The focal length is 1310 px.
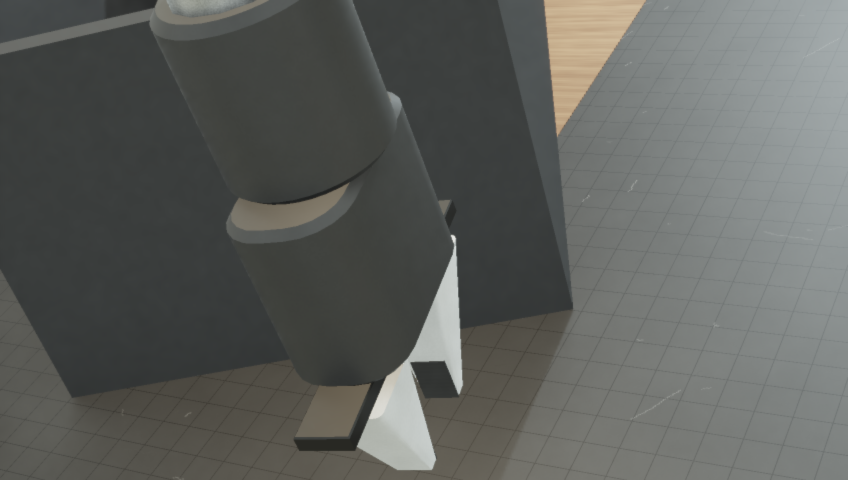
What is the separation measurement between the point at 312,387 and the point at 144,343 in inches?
4.03

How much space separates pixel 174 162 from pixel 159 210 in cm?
3.2

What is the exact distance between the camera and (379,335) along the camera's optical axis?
1.276 ft

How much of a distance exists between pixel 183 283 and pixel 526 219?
7.56 inches

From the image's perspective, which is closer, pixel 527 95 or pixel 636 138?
pixel 527 95

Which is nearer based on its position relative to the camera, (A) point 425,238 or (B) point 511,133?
(A) point 425,238

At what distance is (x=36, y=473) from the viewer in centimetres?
72.8

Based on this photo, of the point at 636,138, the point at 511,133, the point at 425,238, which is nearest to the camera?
the point at 425,238

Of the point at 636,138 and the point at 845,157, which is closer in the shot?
the point at 845,157

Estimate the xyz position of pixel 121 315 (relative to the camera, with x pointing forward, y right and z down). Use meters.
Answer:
(0.735, -0.170, 0.042)

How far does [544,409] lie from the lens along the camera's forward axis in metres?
0.666

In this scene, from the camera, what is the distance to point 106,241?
2.314 feet

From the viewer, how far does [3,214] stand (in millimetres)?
697

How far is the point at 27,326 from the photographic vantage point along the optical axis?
84.9 cm

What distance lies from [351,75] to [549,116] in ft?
1.573

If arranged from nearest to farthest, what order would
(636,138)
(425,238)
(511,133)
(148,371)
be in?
(425,238), (511,133), (148,371), (636,138)

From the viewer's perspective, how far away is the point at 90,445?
2.412 ft

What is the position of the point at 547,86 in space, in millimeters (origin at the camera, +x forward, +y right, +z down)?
(868, 82, -102)

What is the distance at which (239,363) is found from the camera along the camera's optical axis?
75.4cm

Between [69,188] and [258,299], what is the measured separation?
118 millimetres

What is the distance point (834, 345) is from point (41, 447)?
1.433 feet

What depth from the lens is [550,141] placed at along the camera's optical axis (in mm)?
795

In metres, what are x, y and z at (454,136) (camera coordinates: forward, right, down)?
(0.659, 0.015, -0.052)
